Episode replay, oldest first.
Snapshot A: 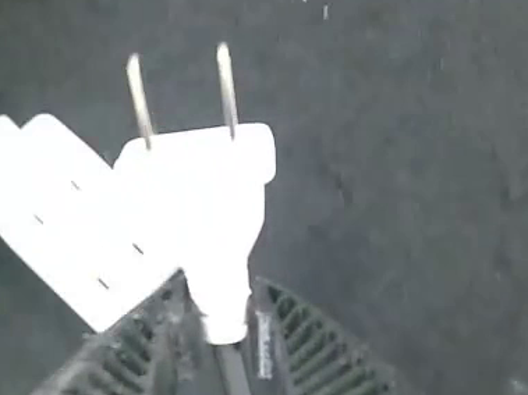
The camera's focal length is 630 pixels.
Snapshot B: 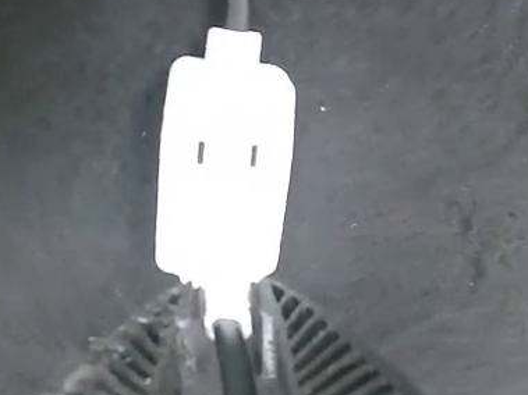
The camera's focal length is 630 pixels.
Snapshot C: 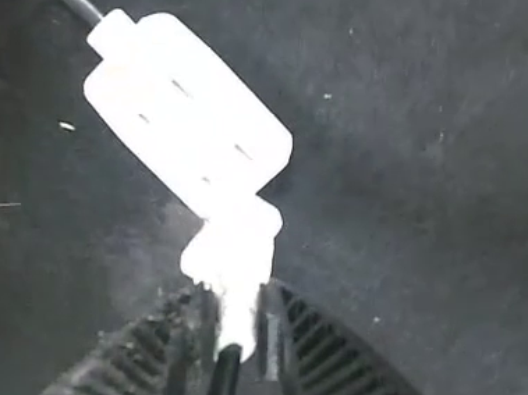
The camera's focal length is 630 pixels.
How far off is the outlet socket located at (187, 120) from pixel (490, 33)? 79 mm.
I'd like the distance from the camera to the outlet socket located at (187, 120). 154 mm.
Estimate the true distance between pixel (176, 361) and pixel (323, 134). 85 mm.
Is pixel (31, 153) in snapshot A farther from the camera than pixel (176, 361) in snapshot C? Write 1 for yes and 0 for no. 1
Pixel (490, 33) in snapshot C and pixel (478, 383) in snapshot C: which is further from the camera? Pixel (478, 383) in snapshot C.
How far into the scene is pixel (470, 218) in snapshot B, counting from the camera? 174 mm.
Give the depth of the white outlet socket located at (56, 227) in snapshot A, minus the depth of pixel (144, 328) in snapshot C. 42 mm.
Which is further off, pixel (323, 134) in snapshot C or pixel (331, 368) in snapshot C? Pixel (323, 134) in snapshot C.
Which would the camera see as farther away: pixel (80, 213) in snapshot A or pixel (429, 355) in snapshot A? Pixel (429, 355) in snapshot A.
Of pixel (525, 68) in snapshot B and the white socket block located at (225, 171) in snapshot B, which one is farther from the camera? Pixel (525, 68) in snapshot B.
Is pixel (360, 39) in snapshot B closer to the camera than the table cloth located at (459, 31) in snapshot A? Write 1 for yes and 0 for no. 1
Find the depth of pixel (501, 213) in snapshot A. 210 mm.
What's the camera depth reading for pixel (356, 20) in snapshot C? 160 mm.
